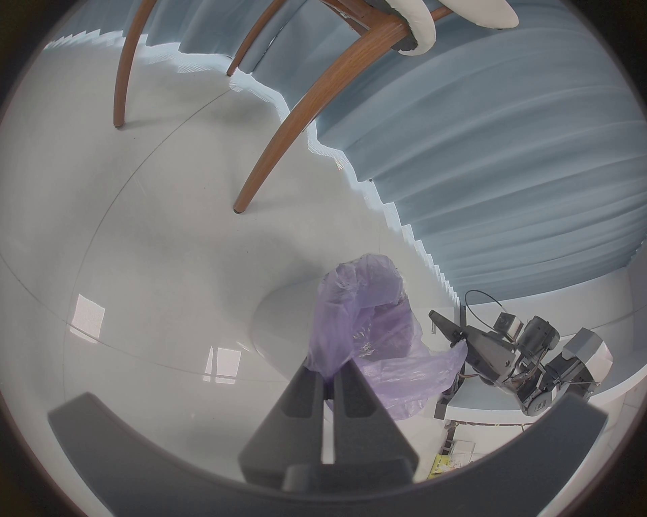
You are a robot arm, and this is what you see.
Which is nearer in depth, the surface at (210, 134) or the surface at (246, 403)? surface at (246, 403)
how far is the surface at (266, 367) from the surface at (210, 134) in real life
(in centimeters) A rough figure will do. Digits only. 58
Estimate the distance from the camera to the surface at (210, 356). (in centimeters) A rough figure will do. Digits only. 27
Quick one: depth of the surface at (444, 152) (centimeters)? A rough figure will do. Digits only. 52
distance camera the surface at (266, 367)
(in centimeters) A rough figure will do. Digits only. 33
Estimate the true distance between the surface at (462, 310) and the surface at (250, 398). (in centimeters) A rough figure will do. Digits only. 281
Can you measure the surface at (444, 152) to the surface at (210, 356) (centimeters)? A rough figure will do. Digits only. 94
